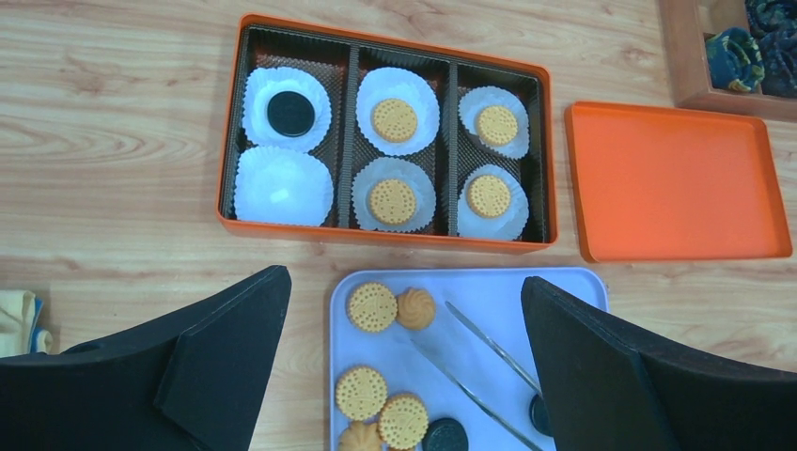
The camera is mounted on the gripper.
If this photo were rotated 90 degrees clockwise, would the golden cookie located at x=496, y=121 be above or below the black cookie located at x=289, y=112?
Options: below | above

below

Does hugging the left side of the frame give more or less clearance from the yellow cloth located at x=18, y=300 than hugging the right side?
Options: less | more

less

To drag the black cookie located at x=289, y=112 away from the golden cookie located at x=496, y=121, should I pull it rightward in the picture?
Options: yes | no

no

